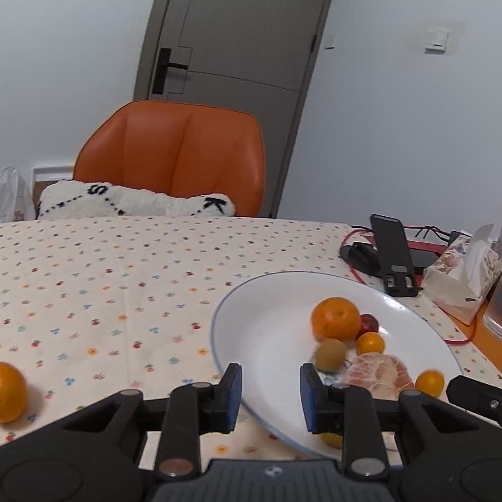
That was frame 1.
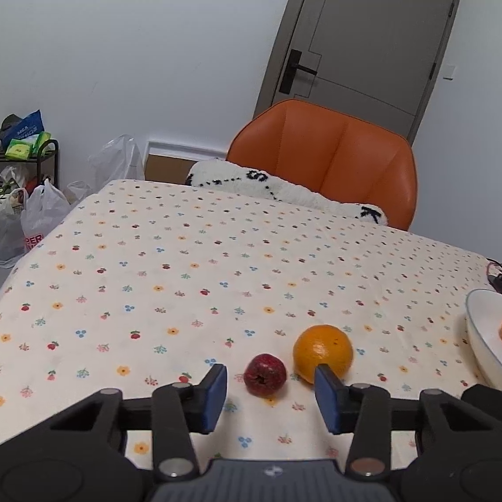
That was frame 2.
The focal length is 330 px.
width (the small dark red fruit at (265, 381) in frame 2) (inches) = 0.9
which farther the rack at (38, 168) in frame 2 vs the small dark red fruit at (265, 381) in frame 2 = rack
